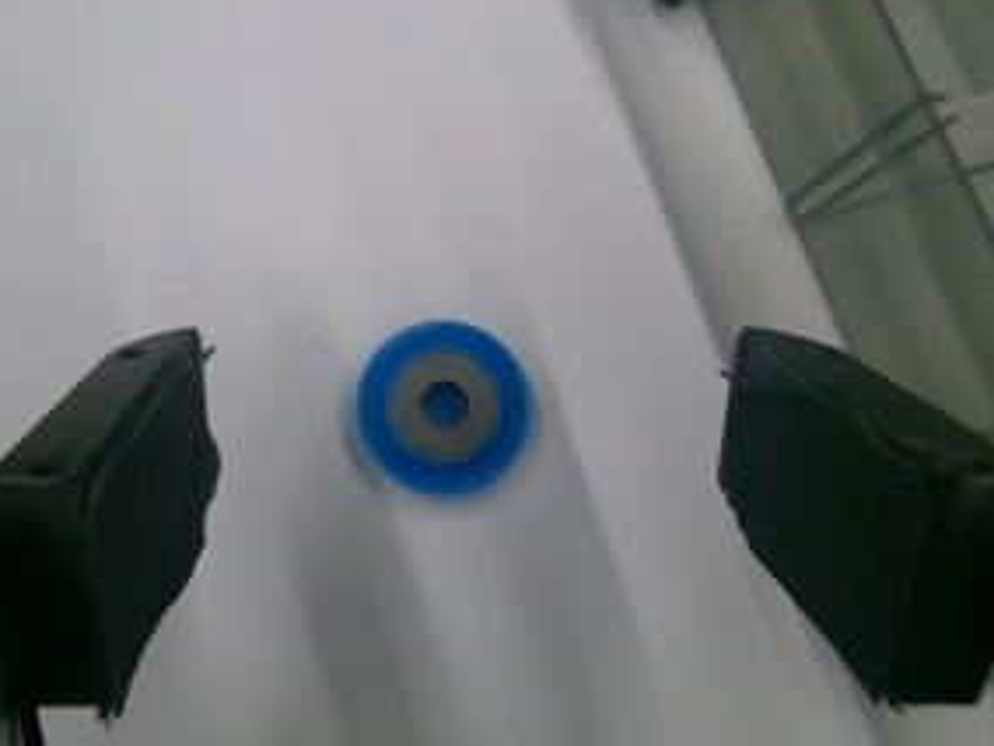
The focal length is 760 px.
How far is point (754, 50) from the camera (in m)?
0.133
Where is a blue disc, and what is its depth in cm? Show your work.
Location: (442, 387)
Endpoints: (358, 408), (530, 408)
Apparent size = 530 - 358 = 172 px
Real size ≈ 2.8 cm
Distance = focal length × real size / apparent size = 760 × 2.8 / 172 = 12.4 cm
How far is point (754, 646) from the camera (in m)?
0.124
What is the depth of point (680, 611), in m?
0.125
